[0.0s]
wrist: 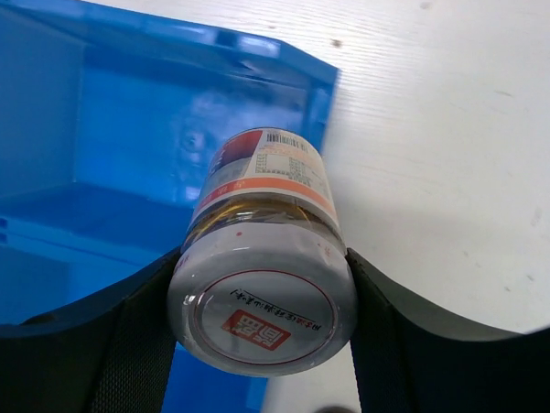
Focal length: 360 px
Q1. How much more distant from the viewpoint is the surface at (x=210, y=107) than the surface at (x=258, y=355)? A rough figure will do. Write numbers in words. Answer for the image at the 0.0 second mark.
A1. Twenty centimetres.

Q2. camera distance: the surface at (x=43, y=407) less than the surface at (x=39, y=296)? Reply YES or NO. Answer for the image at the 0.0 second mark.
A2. YES.

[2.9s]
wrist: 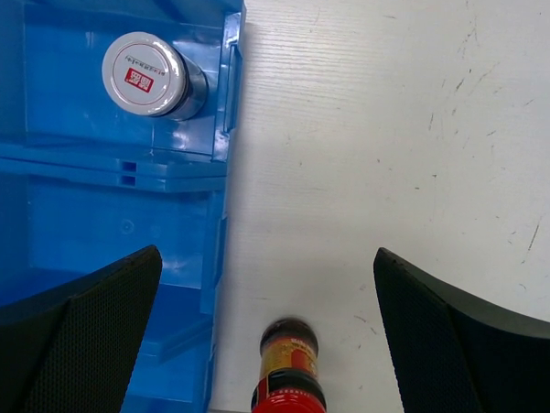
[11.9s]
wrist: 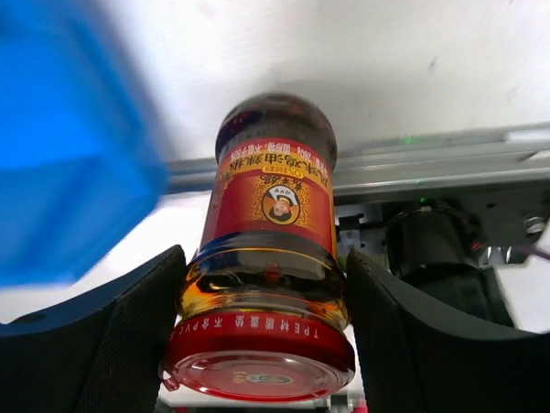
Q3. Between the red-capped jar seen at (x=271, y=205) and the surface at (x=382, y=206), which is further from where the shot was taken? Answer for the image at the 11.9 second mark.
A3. The surface at (x=382, y=206).

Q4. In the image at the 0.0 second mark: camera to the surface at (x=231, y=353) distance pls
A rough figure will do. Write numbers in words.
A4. Twelve centimetres.

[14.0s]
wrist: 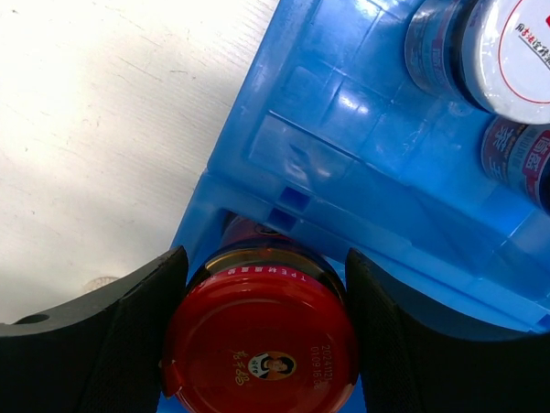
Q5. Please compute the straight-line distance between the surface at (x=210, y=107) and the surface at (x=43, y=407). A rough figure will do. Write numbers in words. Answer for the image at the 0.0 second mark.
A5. Twenty-eight centimetres.

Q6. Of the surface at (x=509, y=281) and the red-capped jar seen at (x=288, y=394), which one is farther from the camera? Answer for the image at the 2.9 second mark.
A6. The surface at (x=509, y=281).

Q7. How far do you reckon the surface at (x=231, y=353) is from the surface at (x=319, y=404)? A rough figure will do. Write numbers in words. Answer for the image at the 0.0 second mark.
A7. Thirty centimetres.

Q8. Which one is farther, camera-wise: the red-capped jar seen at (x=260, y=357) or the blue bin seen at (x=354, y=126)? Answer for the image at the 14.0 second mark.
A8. The blue bin.

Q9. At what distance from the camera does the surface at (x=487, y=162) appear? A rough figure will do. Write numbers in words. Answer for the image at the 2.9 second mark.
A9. Thirty-seven centimetres.

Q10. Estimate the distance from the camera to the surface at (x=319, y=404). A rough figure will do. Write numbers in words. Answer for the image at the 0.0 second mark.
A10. Thirty-seven centimetres.

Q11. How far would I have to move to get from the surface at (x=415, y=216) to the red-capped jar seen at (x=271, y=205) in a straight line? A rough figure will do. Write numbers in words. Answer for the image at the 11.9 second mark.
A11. Seventeen centimetres.

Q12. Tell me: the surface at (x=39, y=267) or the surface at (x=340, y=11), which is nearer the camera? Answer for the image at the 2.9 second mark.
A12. The surface at (x=340, y=11).

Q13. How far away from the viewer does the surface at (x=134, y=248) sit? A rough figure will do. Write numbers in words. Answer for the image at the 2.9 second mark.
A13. Forty centimetres.

